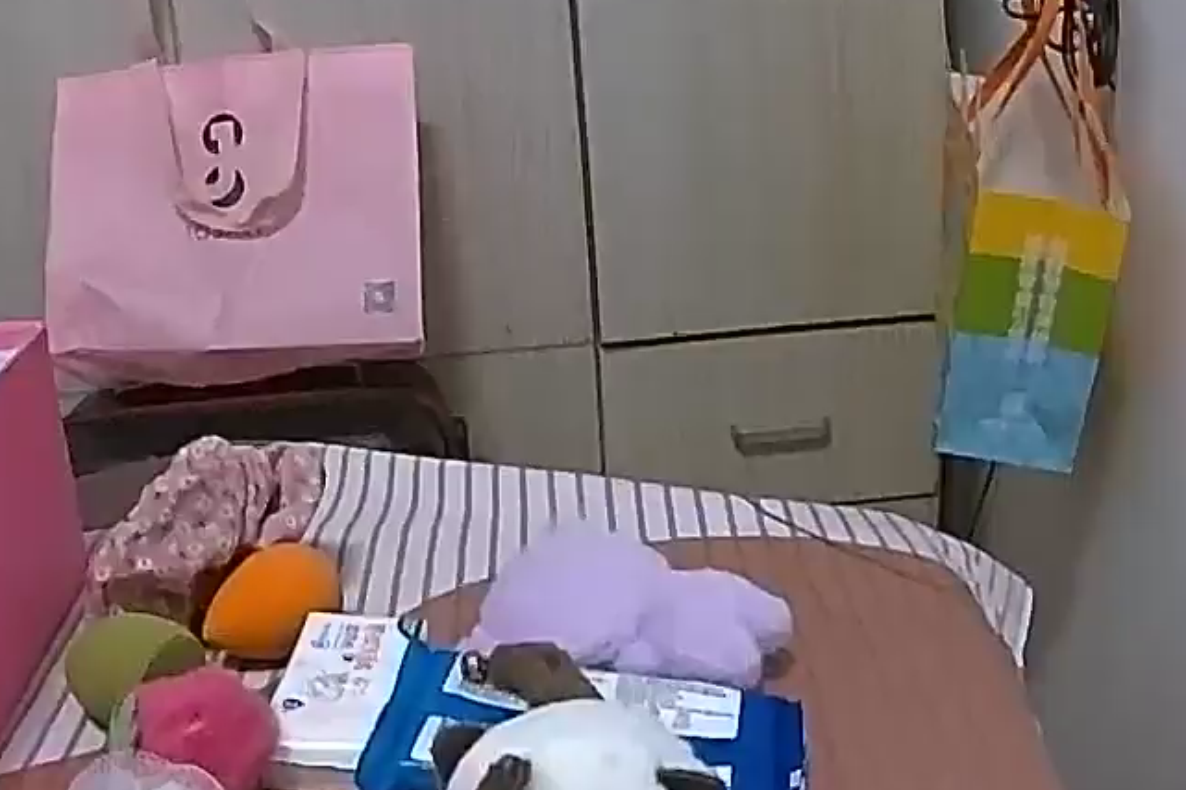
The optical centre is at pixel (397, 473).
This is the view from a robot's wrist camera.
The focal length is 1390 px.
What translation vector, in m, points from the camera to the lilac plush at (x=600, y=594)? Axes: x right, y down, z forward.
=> (0.053, 0.025, 0.456)
